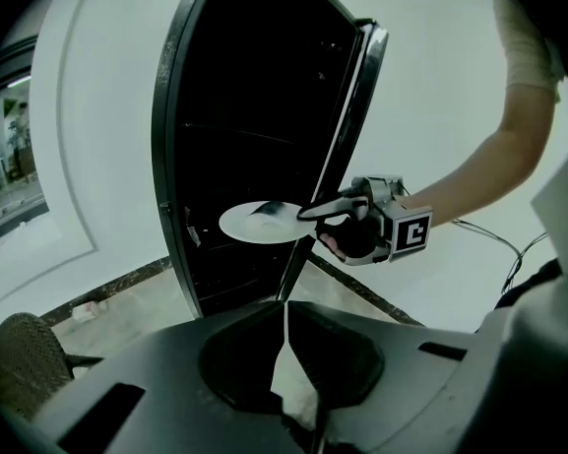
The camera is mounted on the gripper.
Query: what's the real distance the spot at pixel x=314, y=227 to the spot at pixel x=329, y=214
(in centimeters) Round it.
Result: 3
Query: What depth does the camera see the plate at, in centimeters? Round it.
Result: 22
